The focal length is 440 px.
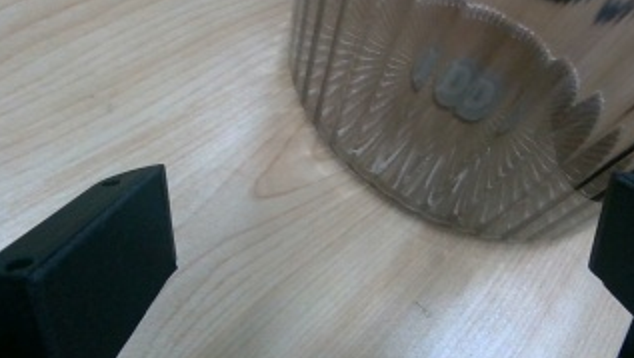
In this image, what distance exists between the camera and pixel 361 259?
0.485 feet

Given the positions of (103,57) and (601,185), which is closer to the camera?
(601,185)

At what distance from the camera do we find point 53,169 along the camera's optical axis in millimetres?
144

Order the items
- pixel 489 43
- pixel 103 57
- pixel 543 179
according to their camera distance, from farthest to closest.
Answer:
pixel 103 57 → pixel 543 179 → pixel 489 43

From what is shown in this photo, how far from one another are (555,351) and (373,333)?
0.065 metres

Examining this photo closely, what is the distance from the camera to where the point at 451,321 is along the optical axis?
0.465ft

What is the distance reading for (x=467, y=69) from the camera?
0.373ft

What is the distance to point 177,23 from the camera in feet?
0.634

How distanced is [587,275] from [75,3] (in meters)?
0.236

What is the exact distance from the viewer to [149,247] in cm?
8.4

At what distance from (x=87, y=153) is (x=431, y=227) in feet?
0.403

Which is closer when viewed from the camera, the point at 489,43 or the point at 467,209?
the point at 489,43

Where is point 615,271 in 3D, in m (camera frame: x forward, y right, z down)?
(0.082, 0.059, 0.018)

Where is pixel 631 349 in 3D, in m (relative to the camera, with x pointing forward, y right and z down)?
(0.147, 0.111, 0.060)

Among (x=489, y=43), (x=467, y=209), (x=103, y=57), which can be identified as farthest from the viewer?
(x=103, y=57)

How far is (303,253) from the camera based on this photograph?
0.145 meters

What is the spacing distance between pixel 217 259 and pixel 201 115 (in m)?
0.059

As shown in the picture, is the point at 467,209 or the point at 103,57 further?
the point at 103,57

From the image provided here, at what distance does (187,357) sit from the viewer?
0.121 metres

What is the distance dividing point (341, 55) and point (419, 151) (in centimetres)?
4.0

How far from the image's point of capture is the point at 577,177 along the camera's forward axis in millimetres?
124

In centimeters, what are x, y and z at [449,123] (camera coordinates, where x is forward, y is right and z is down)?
(12.7, 4.0, -1.7)

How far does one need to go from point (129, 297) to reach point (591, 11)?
0.110 metres
